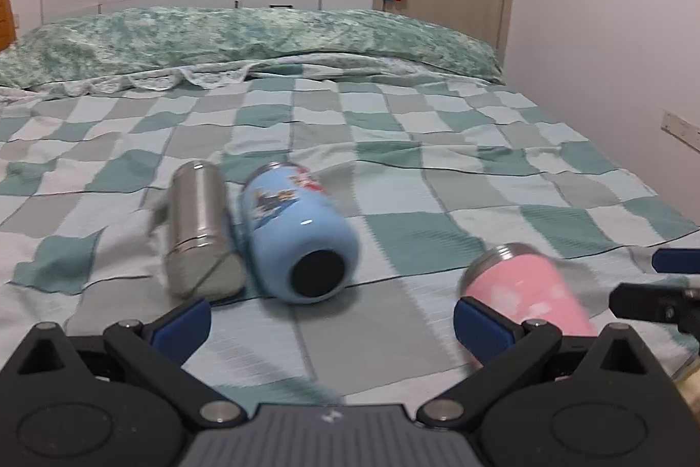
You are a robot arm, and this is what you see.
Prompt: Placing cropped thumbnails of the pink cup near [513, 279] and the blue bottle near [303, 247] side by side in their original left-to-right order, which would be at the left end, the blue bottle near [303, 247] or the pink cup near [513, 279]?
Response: the blue bottle

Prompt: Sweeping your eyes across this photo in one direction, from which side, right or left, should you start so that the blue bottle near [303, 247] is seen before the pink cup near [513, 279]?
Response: left

